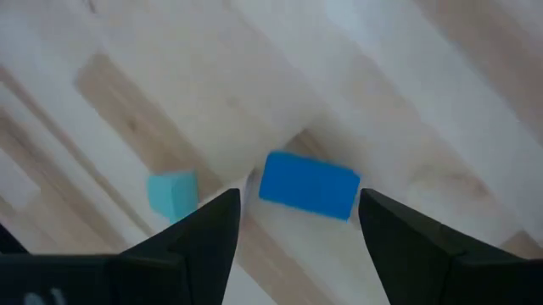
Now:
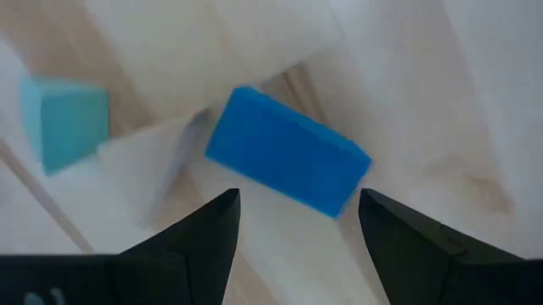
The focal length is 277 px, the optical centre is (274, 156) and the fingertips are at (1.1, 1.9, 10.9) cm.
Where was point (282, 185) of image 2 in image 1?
[308, 204]
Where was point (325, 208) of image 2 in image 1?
[338, 214]
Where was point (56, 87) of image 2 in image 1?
[167, 176]
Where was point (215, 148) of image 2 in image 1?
[263, 191]
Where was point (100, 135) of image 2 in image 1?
[194, 201]
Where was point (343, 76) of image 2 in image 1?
[334, 130]
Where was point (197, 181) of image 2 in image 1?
[257, 220]
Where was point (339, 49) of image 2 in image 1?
[327, 115]
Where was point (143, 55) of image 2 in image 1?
[212, 146]
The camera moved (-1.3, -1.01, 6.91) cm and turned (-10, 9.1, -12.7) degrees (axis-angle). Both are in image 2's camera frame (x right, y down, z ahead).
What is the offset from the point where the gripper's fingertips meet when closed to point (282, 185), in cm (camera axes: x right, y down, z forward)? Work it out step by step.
In image 1: (308, 204)
Lens distortion: small
With the camera's turn undone = (308, 204) rotated by (10, -9.1, 12.7) degrees = (258, 157)
Disparity in y = 157 - 185 = -28 px
Pixels from centre = 157 - 156 = 1 px
Depth = (focal length * move down - pixels from centre * move ahead) / disparity = (277 * (-1.01) - 1 * 6.91) / (-28) = (-279.77 - 6.91) / (-28) = -286.68 / (-28) = 10.2 cm
Right of the camera = (x - centre x) * depth / focal length = (282 - 274) * 10.2 / 277 = 0.3 cm
Down from the camera = (y - centre y) * depth / focal length = (185 - 156) * 10.2 / 277 = 1.1 cm
Offset = (right, down, depth) - fingertips = (0.3, 1.1, 10.2) - (1.1, 1.9, 10.9) = (-0.8, -0.8, -0.7) cm
Would the fingertips close on that exact spot? yes
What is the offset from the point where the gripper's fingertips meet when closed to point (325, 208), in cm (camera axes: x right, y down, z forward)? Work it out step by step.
In image 1: (338, 214)
Lens distortion: small
With the camera's turn undone = (338, 214) rotated by (10, -9.1, 12.7) degrees = (284, 172)
Disparity in x = 284 - 325 = -41 px
Pixels from centre = 284 - 274 = 10 px
Depth = (focal length * move right - pixels from centre * move ahead) / disparity = (277 * (-1.3) - 10 * 6.91) / (-41) = (-360.1 - 69.1) / (-41) = -429.2 / (-41) = 10.5 cm
Right of the camera = (x - centre x) * depth / focal length = (325 - 274) * 10.5 / 277 = 1.9 cm
Down from the camera = (y - centre y) * depth / focal length = (208 - 156) * 10.5 / 277 = 2.0 cm
Offset = (right, down, depth) - fingertips = (1.9, 2.0, 10.5) - (1.1, 1.9, 10.9) = (0.8, 0.1, -0.4) cm
Would the fingertips close on that exact spot? yes
